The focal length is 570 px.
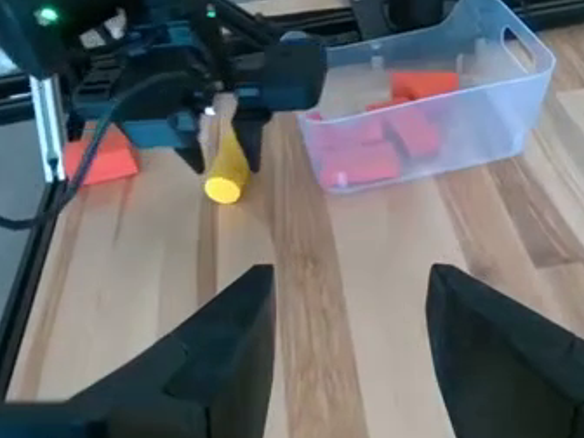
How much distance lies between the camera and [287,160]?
494 mm

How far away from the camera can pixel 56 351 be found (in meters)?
0.396

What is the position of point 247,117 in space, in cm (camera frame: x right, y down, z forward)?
(-3.1, -7.2, 39.7)

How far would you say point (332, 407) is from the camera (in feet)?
1.114

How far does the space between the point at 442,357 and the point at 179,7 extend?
0.984 ft

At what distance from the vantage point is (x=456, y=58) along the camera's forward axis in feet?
1.739

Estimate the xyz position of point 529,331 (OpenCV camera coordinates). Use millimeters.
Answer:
(32, 15, 76)

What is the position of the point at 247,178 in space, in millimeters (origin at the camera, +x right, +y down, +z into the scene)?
(-37, -35, 475)

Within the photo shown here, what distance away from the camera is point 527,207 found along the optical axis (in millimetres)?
418

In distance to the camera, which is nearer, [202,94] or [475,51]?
[202,94]

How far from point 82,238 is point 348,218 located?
21.9cm

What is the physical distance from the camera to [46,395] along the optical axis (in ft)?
1.228

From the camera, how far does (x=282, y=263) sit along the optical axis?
41.8 cm

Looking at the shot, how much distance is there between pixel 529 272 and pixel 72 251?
0.349 metres

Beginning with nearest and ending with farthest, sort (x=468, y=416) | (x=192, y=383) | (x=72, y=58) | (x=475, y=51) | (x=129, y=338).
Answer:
(x=192, y=383) < (x=468, y=416) < (x=72, y=58) < (x=129, y=338) < (x=475, y=51)

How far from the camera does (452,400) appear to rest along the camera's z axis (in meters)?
0.092

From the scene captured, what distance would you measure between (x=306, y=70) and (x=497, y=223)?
179mm

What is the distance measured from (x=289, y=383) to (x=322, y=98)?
28.7cm

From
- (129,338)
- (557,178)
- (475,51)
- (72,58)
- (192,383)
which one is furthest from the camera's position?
(475,51)

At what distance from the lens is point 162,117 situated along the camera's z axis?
0.335 metres

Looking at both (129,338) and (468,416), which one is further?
(129,338)

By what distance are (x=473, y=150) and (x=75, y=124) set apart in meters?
0.395

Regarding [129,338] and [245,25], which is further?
[245,25]
